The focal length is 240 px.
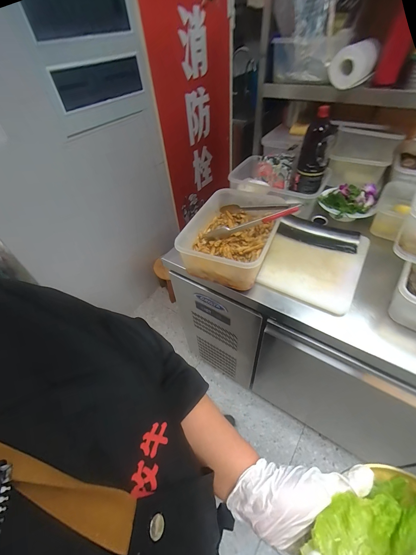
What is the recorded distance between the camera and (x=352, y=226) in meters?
0.921

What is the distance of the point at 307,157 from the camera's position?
82.8cm

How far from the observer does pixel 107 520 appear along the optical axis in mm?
141

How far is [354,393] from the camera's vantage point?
3.445 feet

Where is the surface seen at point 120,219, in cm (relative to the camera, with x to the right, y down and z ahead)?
(-62.6, -41.4, 173.9)

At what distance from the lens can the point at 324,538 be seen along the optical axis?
0.751ft

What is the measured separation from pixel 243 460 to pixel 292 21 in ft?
3.699

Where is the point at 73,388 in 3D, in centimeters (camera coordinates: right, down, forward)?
(-9.0, 7.4, 16.2)

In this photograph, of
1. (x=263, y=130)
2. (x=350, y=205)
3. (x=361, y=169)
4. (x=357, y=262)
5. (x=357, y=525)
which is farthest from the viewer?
(x=263, y=130)

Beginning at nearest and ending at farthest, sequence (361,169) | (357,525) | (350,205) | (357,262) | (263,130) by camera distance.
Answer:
(357,525) → (357,262) → (350,205) → (361,169) → (263,130)

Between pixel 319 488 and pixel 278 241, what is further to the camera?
pixel 278 241

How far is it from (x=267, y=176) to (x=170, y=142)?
2.104ft

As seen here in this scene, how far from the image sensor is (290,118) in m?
1.027

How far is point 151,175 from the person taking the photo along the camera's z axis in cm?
141.7

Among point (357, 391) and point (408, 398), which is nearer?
point (408, 398)

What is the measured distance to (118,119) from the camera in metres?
0.993

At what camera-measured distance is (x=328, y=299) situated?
64.9 cm

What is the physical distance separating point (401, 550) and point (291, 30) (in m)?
1.181

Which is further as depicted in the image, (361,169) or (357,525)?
(361,169)

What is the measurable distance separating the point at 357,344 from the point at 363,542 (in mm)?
424

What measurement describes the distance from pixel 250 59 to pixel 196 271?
197.4 centimetres

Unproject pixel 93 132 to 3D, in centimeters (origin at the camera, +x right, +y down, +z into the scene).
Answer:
(-46.1, -58.1, 97.0)

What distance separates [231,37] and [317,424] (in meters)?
1.917
